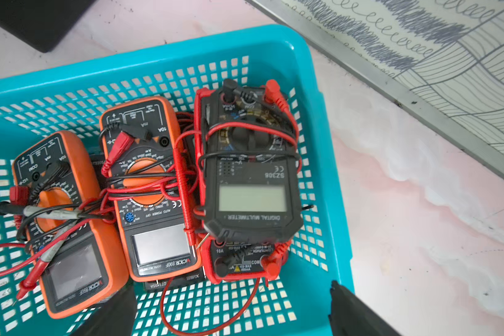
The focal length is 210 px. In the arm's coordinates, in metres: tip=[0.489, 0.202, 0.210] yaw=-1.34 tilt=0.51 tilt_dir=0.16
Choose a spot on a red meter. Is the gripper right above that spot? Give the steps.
Red meter: pixel (240, 266)
Spot straight below the gripper: (225, 246)
Gap right in the image ≈ 0.013 m
Gap up in the image ≈ -0.015 m
Image right, in the arm's axes = (cos(yaw), sin(yaw)) = (cos(-1.34), sin(-1.34)) = (0.229, -0.973)
Image up, in the arm's axes = (-sin(yaw), cos(yaw)) = (0.973, 0.229)
Move = gap right * image right + gap up * image up = 0.013 * (0.229, -0.973) + (-0.015) * (0.973, 0.229) = (-0.012, -0.016) m
Goal = tip + move = (0.489, 0.202) + (-0.012, -0.016) = (0.477, 0.186) m
Length of the move = sqrt((-0.012)^2 + (-0.016)^2) = 0.02000 m
Lined up (within 0.02 m)? 0.02000 >= 0.02, so no
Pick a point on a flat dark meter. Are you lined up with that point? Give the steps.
Flat dark meter: pixel (173, 283)
Spot straight below the gripper: (225, 246)
Gap right in the image ≈ -0.062 m
Gap up in the image ≈ -0.059 m
Image right, in the arm's axes = (cos(yaw), sin(yaw)) = (cos(-1.34), sin(-1.34)) = (0.229, -0.973)
Image up, in the arm's axes = (-sin(yaw), cos(yaw)) = (0.973, 0.229)
Move = gap right * image right + gap up * image up = -0.062 * (0.229, -0.973) + (-0.059) * (0.973, 0.229) = (-0.072, 0.047) m
Goal = tip + move = (0.489, 0.202) + (-0.072, 0.047) = (0.417, 0.249) m
Length of the move = sqrt((-0.072)^2 + 0.047^2) = 0.086 m
Lined up (within 0.02 m)? 0.086 >= 0.02, so no
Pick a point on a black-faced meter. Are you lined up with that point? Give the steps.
Black-faced meter: pixel (250, 179)
Spot straight below the gripper: (225, 246)
Gap right in the image ≈ 0.016 m
Gap up in the image ≈ 0.054 m
Image right, in the arm's axes = (cos(yaw), sin(yaw)) = (cos(-1.34), sin(-1.34)) = (0.229, -0.973)
Image up, in the arm's axes = (-sin(yaw), cos(yaw)) = (0.973, 0.229)
Move = gap right * image right + gap up * image up = 0.016 * (0.229, -0.973) + 0.054 * (0.973, 0.229) = (0.056, -0.003) m
Goal = tip + move = (0.489, 0.202) + (0.056, -0.003) = (0.545, 0.199) m
Length of the move = sqrt(0.056^2 + (-0.003)^2) = 0.056 m
Lined up (within 0.02 m)? 0.056 >= 0.02, so no
